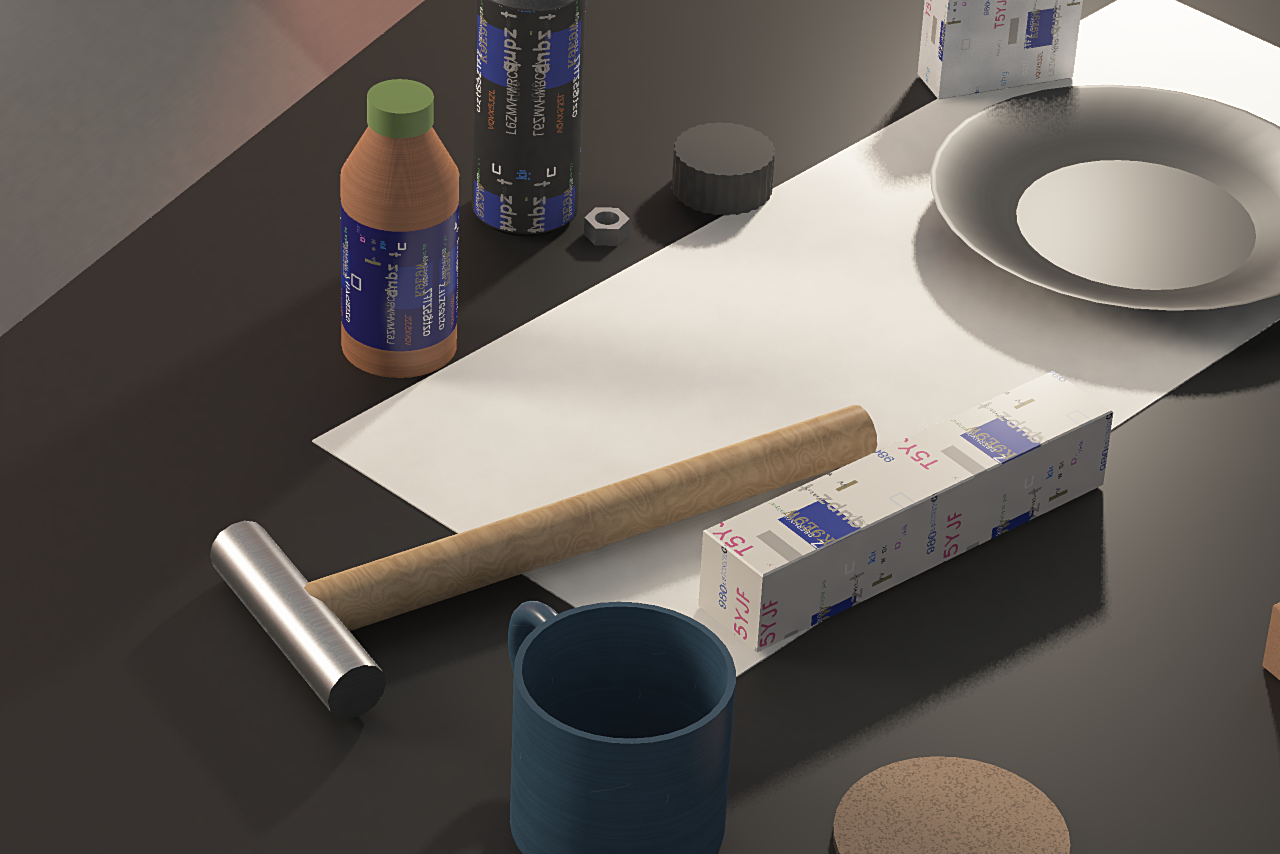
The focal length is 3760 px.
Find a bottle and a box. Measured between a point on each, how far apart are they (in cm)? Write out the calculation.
Bottle: at (399, 238), depth ≈ 170.2 cm
Box: at (902, 510), depth ≈ 161.0 cm
Gap across the image ≈ 25.2 cm
Depth gap = 170.2 - 161.0 = 9.2 cm
Distance = sqrt(gap across the image^2 + depth gap^2) = sqrt(25.2^2 + 9.2^2) = 26.8 cm
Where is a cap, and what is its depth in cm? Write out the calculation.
Location: (723, 168)
Edges: (673, 165), (773, 172)
Span in the image = sqrt((773 - 673)^2 + (172 - 165)^2) = 100 px
Real span ≈ 5.0 cm
Distance from the camera = focal length * real span / span in the image = 3760 * 5.0 / 100 = 188.0 cm
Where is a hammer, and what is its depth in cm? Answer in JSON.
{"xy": [505, 549], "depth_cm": 161.0}
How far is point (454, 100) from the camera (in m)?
1.952
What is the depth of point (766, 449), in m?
1.671
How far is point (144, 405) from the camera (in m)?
1.722
